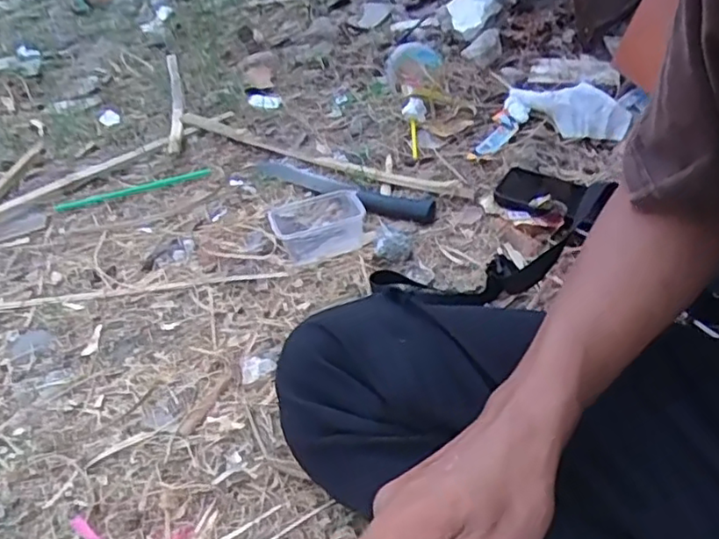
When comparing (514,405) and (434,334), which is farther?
(434,334)

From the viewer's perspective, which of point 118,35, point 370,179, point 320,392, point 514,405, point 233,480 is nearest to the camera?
point 514,405

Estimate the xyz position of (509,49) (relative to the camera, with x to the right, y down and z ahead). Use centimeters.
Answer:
(26.8, -39.3, 112.5)

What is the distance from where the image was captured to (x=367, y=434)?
0.41 meters

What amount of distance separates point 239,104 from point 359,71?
234 millimetres

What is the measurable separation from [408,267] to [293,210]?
0.18 metres

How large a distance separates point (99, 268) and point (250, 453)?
1.119ft

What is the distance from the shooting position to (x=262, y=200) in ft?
2.74

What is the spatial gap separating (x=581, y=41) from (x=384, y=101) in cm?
41.4

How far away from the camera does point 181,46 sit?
52.22 inches

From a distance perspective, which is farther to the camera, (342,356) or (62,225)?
(62,225)

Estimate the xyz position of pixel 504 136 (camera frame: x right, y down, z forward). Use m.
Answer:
(0.208, -0.191, 0.904)

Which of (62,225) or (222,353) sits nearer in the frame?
(222,353)

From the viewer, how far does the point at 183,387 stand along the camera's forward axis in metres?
0.59

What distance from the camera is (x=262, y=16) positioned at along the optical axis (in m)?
1.45

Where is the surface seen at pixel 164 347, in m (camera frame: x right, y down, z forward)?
(-0.196, 0.078, 0.644)

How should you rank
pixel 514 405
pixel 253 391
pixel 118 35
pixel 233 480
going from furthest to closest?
pixel 118 35
pixel 253 391
pixel 233 480
pixel 514 405

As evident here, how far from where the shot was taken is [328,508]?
18.82 inches

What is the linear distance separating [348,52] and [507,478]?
1041 millimetres

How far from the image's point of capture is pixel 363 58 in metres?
1.16

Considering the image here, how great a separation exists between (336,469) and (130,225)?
0.53 meters

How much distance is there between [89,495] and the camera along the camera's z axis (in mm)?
516

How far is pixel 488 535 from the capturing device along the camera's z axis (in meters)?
0.28
